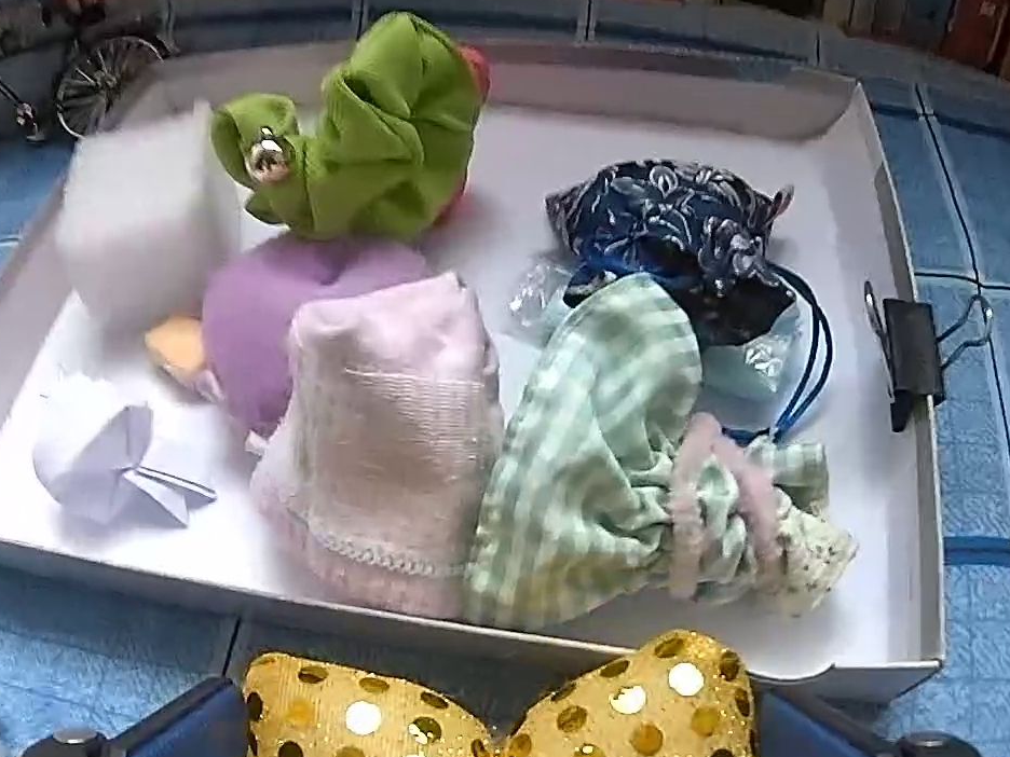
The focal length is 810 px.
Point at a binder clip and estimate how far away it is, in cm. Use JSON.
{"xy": [915, 358], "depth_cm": 19.4}
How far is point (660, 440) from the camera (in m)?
0.167
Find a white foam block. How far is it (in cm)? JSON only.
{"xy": [141, 218], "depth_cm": 22.4}
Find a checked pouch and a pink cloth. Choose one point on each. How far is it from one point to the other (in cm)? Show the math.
Checked pouch: at (596, 453), depth ≈ 15.8 cm
Pink cloth: at (392, 432), depth ≈ 16.2 cm
Offset across the image ≈ 4.1 cm
Depth offset = 16.2 - 15.8 = 0.4 cm
Total distance = √(offset across the image² + depth offset²) = √(4.1² + 0.4²) = 4.1 cm
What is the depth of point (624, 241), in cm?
20.9
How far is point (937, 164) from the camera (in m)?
0.278
